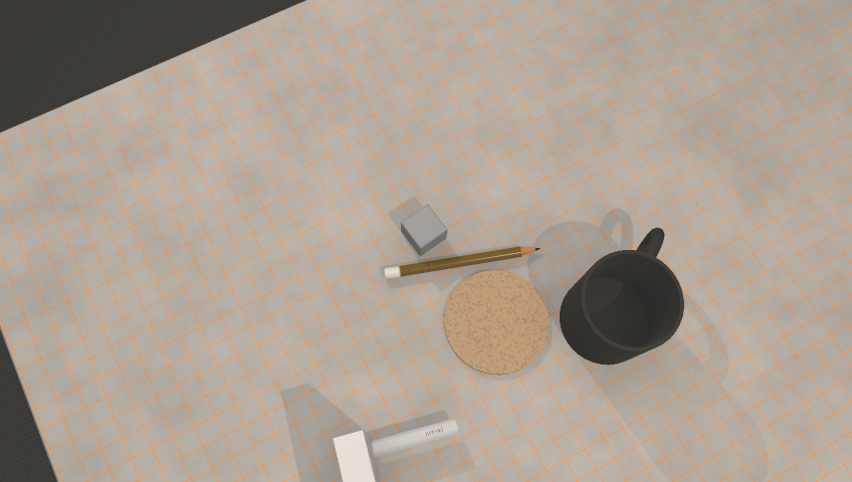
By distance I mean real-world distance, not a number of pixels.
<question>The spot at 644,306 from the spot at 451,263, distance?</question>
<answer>About 17 centimetres.</answer>
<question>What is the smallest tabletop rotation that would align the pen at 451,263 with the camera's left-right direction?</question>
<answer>About 10°.</answer>
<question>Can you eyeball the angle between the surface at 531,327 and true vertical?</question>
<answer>About 90°.</answer>
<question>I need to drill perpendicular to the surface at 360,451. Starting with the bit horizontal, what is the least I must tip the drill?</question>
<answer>About 90°.</answer>
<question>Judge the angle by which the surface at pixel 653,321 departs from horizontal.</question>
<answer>About 90°.</answer>
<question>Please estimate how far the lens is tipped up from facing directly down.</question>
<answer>About 16°.</answer>
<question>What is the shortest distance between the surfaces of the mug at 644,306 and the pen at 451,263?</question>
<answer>About 4 centimetres.</answer>
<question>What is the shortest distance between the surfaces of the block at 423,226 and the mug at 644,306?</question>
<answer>About 11 centimetres.</answer>
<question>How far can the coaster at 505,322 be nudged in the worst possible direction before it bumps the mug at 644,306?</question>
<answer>About 1 centimetre.</answer>
